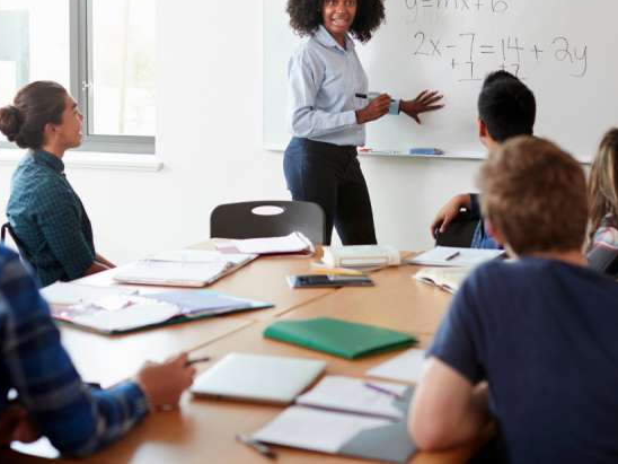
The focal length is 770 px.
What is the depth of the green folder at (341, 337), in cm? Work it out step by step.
Opposite edges: (273, 323), (402, 347)
Actual span ≈ 27.2 cm
Span in the image = √((402 - 273)² + (347 - 323)²) = 131 px
Depth = focal length × actual span / span in the image = 770 × 27.2 / 131 = 159.9 cm
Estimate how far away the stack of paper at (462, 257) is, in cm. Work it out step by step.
Opposite edges: (418, 255), (503, 255)
Actual span ≈ 26.3 cm
Span in the image = 503 - 418 = 85 px
Depth = focal length × actual span / span in the image = 770 × 26.3 / 85 = 238.2 cm
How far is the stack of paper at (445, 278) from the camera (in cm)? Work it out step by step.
Opposite edges: (412, 277), (466, 276)
Actual span ≈ 14.7 cm
Span in the image = √((466 - 412)² + (277 - 276)²) = 54 px
Depth = focal length × actual span / span in the image = 770 × 14.7 / 54 = 209.6 cm
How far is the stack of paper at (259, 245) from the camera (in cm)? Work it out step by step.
Opposite edges: (216, 243), (313, 245)
Actual span ≈ 32.3 cm
Span in the image = √((313 - 216)² + (245 - 243)²) = 97 px
Depth = focal length × actual span / span in the image = 770 × 32.3 / 97 = 256.4 cm
